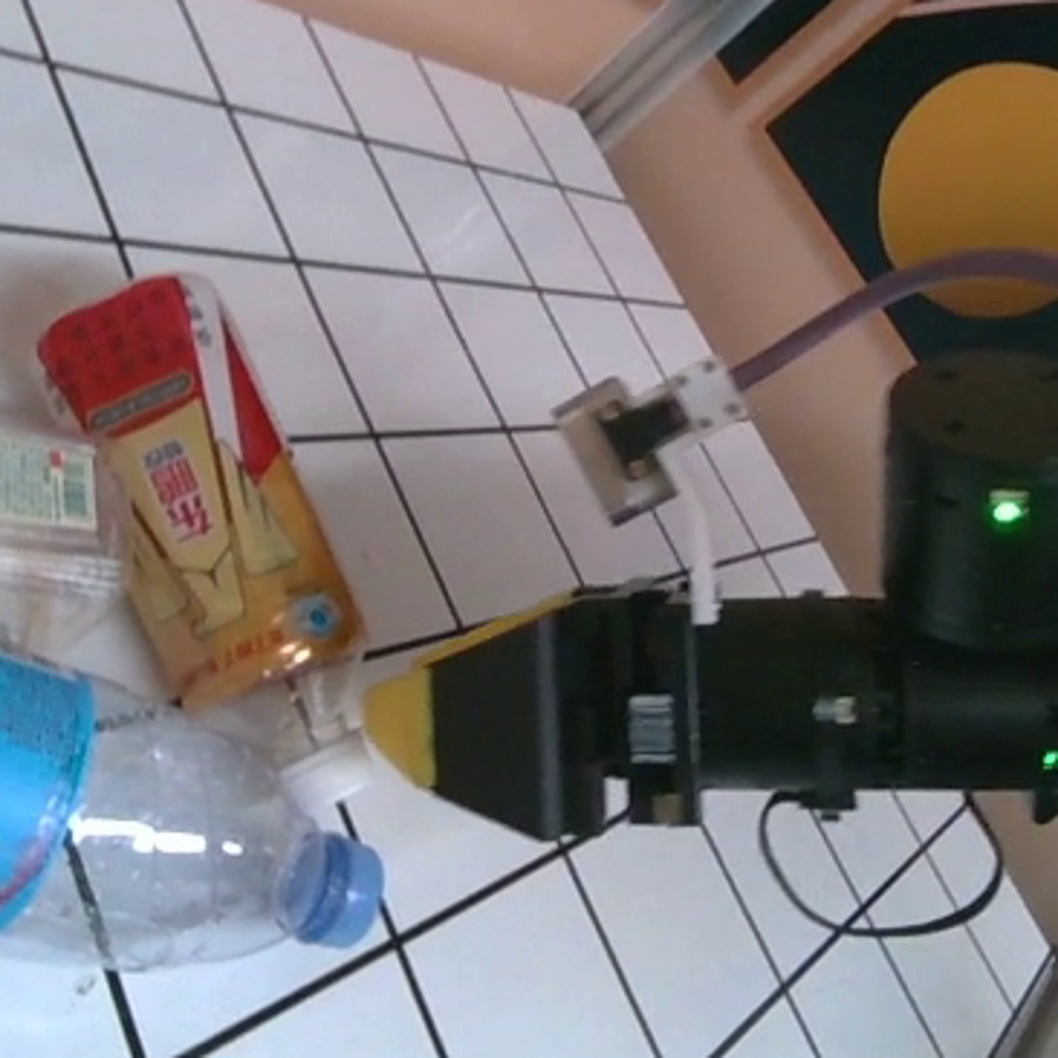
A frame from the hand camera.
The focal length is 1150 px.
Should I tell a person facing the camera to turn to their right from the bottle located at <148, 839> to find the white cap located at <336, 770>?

no

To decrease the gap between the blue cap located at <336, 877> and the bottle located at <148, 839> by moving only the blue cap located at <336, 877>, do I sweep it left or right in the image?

left

